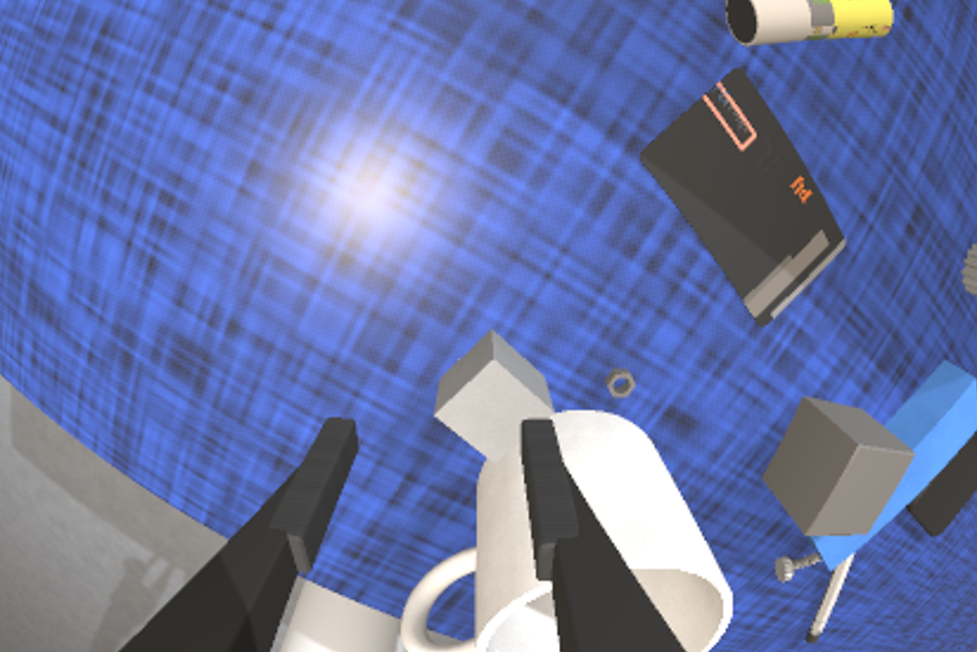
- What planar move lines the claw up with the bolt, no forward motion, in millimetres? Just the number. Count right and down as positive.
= +174, +132
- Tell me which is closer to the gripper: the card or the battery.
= card
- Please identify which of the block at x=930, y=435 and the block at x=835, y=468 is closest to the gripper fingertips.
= block at x=835, y=468
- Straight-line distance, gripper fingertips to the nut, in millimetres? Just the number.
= 95
